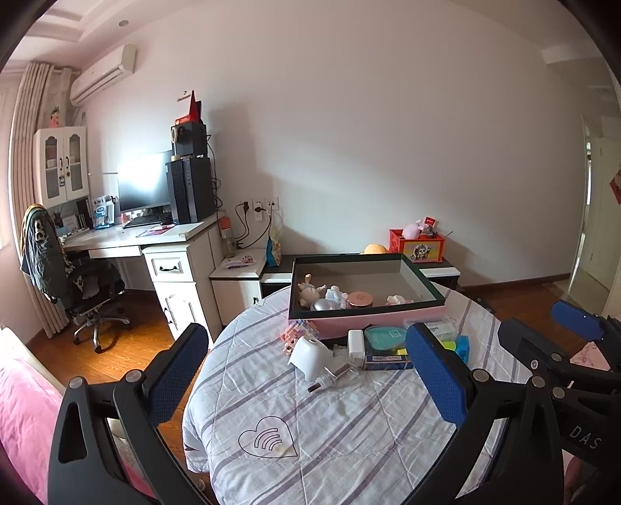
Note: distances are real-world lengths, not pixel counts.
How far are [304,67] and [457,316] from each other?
5.197 ft

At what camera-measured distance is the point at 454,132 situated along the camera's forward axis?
4.167 feet

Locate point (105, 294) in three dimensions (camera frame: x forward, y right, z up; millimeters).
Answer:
(1238, -1403, -275)

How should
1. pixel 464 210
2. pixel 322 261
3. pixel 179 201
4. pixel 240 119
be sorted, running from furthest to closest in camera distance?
pixel 464 210 > pixel 240 119 > pixel 179 201 > pixel 322 261

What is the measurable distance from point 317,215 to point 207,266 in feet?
2.46

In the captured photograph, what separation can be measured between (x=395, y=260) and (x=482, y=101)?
1729 millimetres

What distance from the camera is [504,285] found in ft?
5.38

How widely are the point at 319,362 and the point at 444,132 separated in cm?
168.2

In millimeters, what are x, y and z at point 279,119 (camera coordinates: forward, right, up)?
(1324, -159, 851)

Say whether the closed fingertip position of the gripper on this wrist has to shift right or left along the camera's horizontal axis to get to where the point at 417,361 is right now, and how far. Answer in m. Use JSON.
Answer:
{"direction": "right", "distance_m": 0.050}

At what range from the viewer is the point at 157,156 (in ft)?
4.18

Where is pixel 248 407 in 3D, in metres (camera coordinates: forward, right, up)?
(0.259, -0.072, -0.196)

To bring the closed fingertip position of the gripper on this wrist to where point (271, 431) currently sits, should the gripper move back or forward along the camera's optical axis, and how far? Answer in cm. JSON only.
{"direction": "forward", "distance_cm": 9.4}

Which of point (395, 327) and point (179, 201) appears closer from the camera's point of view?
point (395, 327)

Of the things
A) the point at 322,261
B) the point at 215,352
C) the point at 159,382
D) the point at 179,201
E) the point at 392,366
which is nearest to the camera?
the point at 159,382

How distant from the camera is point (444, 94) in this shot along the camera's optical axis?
1183 millimetres

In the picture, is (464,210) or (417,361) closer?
(417,361)

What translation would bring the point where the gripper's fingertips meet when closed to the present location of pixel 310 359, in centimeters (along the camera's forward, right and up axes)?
(17.2, 0.8, -10.5)

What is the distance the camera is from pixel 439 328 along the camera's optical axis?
0.34 metres

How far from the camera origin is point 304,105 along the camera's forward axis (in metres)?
1.29

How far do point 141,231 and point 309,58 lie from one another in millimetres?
1532

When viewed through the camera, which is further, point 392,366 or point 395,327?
point 395,327

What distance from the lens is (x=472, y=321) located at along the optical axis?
1.231ft

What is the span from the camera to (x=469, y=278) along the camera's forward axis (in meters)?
1.63

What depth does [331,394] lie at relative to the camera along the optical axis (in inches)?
10.96

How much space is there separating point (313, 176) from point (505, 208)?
62.87 inches

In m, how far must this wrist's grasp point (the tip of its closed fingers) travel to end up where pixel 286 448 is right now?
0.20
